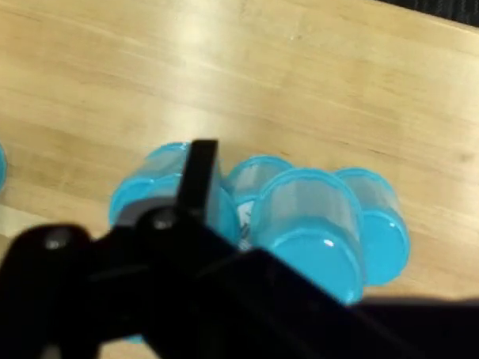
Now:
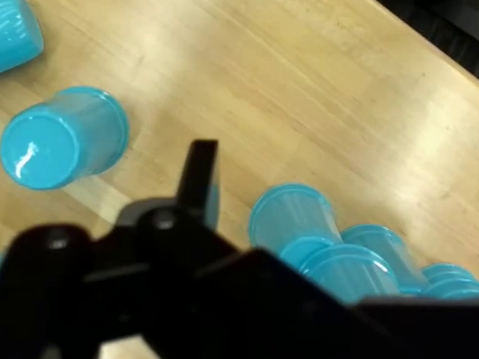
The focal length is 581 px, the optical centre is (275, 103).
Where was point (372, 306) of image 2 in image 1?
on the gripper
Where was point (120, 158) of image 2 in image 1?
[6, 178]
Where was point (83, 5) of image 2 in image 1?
out of view
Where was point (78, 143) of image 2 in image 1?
out of view
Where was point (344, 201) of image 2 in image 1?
hidden
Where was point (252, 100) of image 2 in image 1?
[99, 81]
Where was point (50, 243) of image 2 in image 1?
on the gripper
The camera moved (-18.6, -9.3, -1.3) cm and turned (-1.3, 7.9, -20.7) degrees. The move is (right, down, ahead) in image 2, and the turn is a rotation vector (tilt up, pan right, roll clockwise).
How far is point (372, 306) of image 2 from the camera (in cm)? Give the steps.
In image 1: it moves with the camera, so can't triangulate
Estimated depth ~ 9.8 cm
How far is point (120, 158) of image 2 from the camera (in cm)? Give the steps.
In image 1: (6, 178)
Lens distortion: small
With the camera's turn undone = (6, 178) rotated by (1.3, -7.9, 20.7) degrees = (-105, 48)
Shift in x = -105 - 120 = -225 px
Pixels from centre = -105 - 275 = -380 px
Depth = (focal length * move right - pixels from centre * move ahead) / shift = (581 * (-18.6) - (-380) * (-1.3)) / (-225) = (-10806.6 - 494) / (-225) = -11300.6 / (-225) = 50.2 cm
